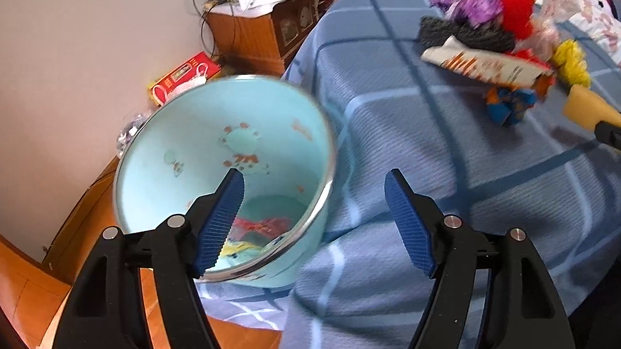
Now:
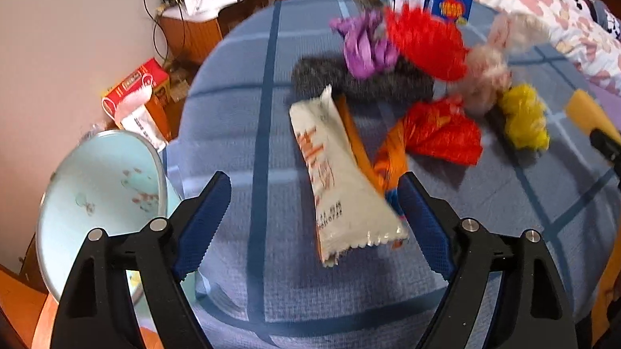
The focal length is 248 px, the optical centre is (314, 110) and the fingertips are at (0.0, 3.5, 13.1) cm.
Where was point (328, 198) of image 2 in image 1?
[505, 72]
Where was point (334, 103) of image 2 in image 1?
[461, 44]
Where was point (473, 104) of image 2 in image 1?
[539, 54]
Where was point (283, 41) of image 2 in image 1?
[388, 13]
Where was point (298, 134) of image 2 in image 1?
[445, 61]
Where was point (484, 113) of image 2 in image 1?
[546, 60]
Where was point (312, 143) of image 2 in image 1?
[464, 60]
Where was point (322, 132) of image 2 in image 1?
[470, 53]
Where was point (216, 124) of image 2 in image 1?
[365, 60]
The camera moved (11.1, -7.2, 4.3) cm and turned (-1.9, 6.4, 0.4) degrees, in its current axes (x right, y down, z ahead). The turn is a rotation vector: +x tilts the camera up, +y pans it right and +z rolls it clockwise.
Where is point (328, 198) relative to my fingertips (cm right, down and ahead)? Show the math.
Match in image 1: (505, 72)
Lens distortion: too large to triangulate
Estimated depth ≈ 10.3 cm
Right of the camera = (x − centre x) × depth / focal length = (328 − 314) × 10.3 / 248 = 0.6 cm
Down from the camera = (y − centre y) × depth / focal length = (198 − 110) × 10.3 / 248 = 3.7 cm
From the fingertips = (right, down, depth) − fingertips = (0.6, 3.7, 10.3) − (0.0, 3.5, 13.1) = (0.6, 0.2, -2.8) cm
Would the fingertips close on that exact spot? maybe
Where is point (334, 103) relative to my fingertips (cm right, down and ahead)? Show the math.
Match in image 1: (461, 44)
Lens distortion: too large to triangulate
Estimated depth ≈ 20.5 cm
Right of the camera = (x − centre x) × depth / focal length = (334 − 314) × 20.5 / 248 = 1.7 cm
Down from the camera = (y − centre y) × depth / focal length = (103 − 110) × 20.5 / 248 = -0.6 cm
From the fingertips = (right, down, depth) − fingertips = (1.7, -0.6, 20.5) − (0.0, 3.5, 13.1) = (1.7, -4.1, 7.4) cm
Would the fingertips close on that exact spot? no
